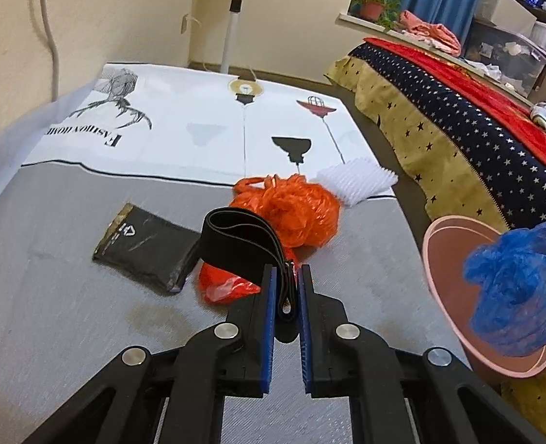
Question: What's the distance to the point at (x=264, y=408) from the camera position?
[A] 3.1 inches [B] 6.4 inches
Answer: [B] 6.4 inches

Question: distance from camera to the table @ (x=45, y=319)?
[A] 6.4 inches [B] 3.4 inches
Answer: [A] 6.4 inches

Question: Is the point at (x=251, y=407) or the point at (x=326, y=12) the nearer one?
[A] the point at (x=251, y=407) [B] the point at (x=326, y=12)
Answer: [A] the point at (x=251, y=407)

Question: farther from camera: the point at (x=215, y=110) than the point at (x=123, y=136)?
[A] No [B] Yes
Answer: [B] Yes

